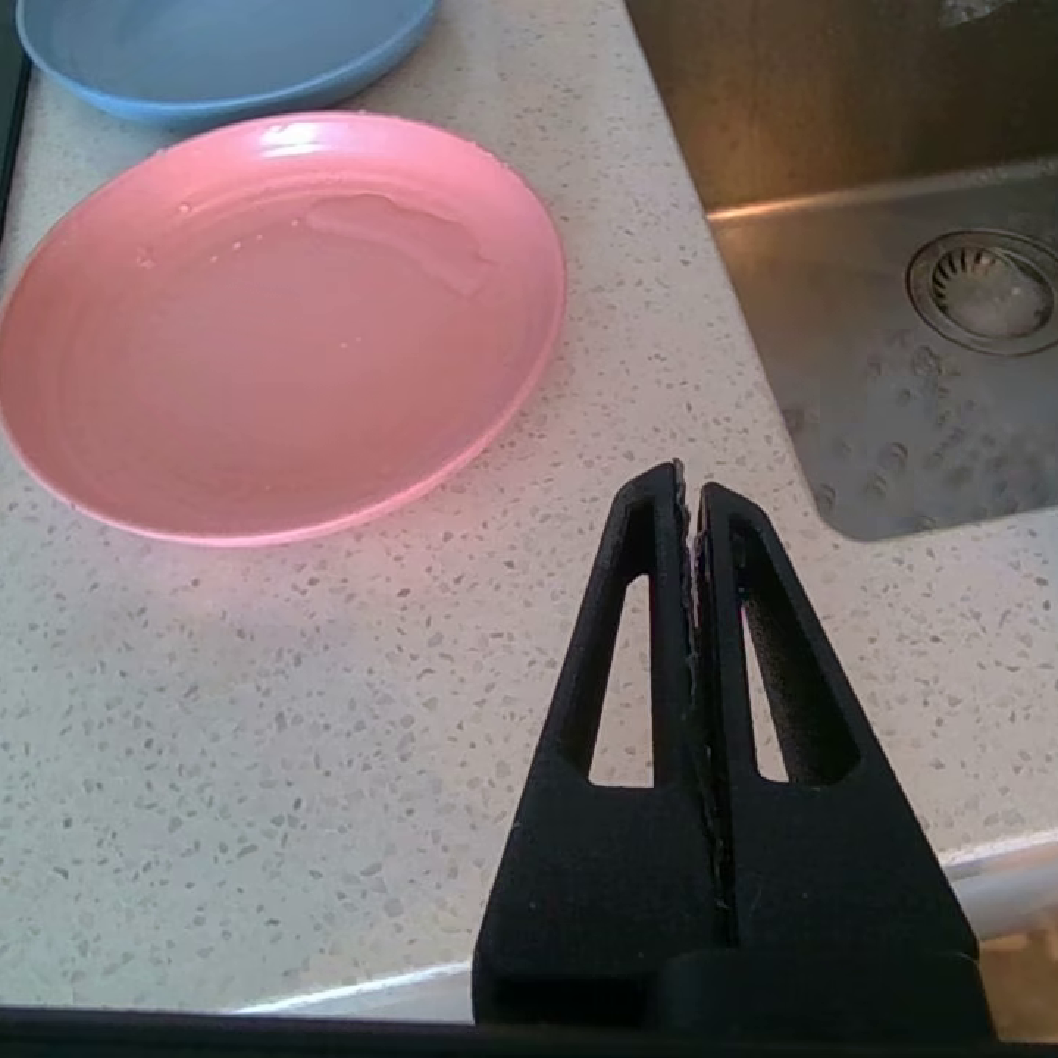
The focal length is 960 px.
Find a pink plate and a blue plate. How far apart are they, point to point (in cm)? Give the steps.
Pink plate: pixel (274, 340), depth ≈ 36.4 cm
Blue plate: pixel (182, 63), depth ≈ 44.9 cm
Offset in the image plane ≈ 16.7 cm
Depth offset = 44.9 - 36.4 = 8.5 cm
Straight-line distance = √(offset in the image plane² + depth offset²) = √(16.7² + 8.5²) = 18.7 cm
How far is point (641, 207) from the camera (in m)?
0.391
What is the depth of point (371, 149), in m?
0.393
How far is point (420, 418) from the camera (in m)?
0.338
